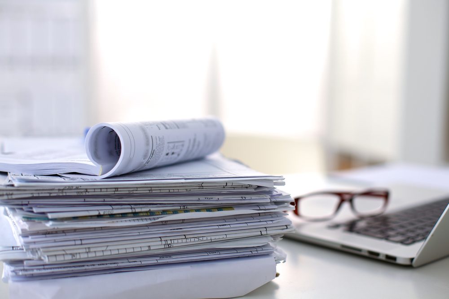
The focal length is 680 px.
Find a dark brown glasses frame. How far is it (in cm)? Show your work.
Position in the image: (345, 198)
Edges: (294, 207), (389, 197)
Apparent span = √((389 - 294)² + (207 - 197)²) = 96 px
Physical span ≈ 13.0 cm
Distance from the camera = focal length · physical span / apparent span = 680 · 13.0 / 96 = 92.1 cm
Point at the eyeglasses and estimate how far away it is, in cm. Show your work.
Position in the image: (335, 201)
Edges: (295, 207), (387, 200)
Apparent span = √((387 - 295)² + (207 - 200)²) = 92 px
Physical span ≈ 13.0 cm
Distance from the camera = focal length · physical span / apparent span = 680 · 13.0 / 92 = 96.1 cm
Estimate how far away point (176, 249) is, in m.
0.68
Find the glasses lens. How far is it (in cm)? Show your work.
Position in the image: (318, 206)
Edges: (298, 209), (339, 201)
Apparent span = √((339 - 298)² + (209 - 201)²) = 42 px
Physical span ≈ 6.1 cm
Distance from the camera = focal length · physical span / apparent span = 680 · 6.1 / 42 = 98.8 cm
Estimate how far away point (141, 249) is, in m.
0.67
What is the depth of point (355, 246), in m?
0.79
